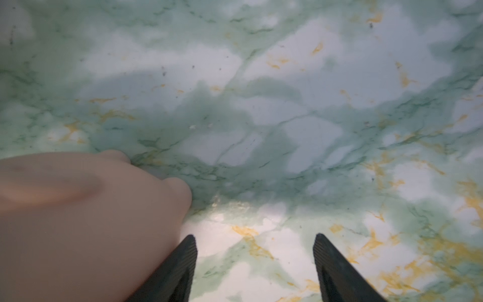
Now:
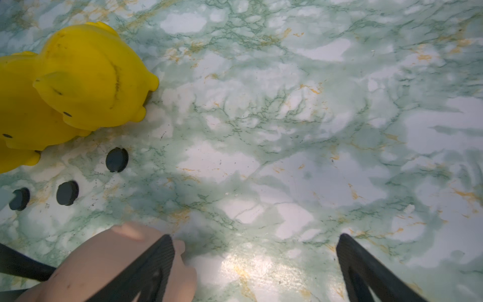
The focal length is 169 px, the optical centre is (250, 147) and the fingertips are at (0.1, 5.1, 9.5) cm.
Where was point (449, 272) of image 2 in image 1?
out of view
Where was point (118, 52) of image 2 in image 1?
out of view
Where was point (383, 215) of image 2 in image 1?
[444, 101]
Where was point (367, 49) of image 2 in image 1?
out of view
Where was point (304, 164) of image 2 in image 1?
[322, 43]
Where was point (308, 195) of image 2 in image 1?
[332, 98]
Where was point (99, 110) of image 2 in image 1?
out of view
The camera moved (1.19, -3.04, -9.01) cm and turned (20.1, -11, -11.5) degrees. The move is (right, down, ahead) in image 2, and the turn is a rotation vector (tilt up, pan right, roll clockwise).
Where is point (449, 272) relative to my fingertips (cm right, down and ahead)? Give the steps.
Same point in image 1: out of view, so can't triangulate
Depth by eye: about 15.8 cm
Right of the camera: about 18.6 cm
Down from the camera: about 11.0 cm
From the fingertips = (right, down, depth) - fingertips = (18.6, 11.0, 15.8) - (0.1, 5.1, 9.5) = (18.5, 5.9, 6.3) cm
Between the fingers? no
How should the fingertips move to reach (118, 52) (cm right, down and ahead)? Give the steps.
Same point in image 1: out of view, so can't triangulate
Depth by eye: about 20.0 cm
Right of the camera: about -15.8 cm
Down from the camera: about -10.6 cm
From the fingertips = (right, down, depth) - fingertips = (-15.8, -10.6, 20.0) - (0.1, 5.1, 9.5) = (-15.9, -15.7, 10.5) cm
Between the fingers? no
